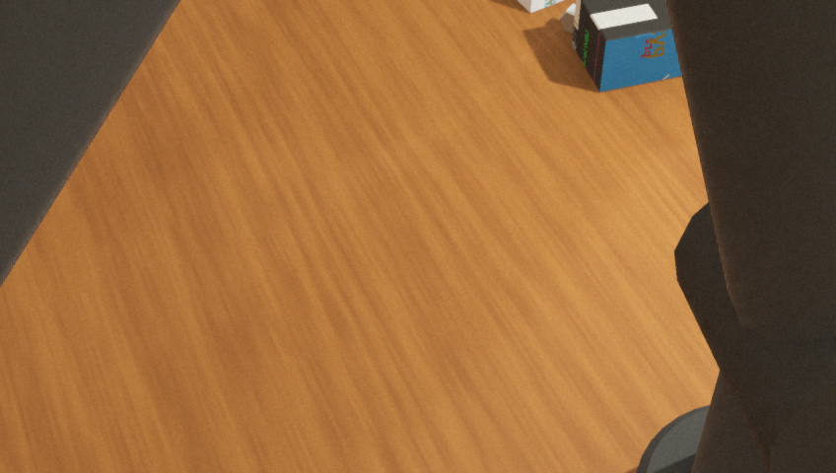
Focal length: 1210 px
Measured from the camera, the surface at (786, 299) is 34.1 centimeters away.
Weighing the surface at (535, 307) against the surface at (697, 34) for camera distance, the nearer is the surface at (697, 34).
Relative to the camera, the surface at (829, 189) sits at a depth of 29.9 centimeters.
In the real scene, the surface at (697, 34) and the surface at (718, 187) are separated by 5.9 centimeters, point to point.
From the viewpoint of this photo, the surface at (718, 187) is 32.2 centimeters away.
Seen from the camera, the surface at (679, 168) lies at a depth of 65.2 centimeters.
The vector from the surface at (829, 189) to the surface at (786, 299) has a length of 5.1 centimeters.
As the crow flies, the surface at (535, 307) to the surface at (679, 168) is 12.8 centimeters.
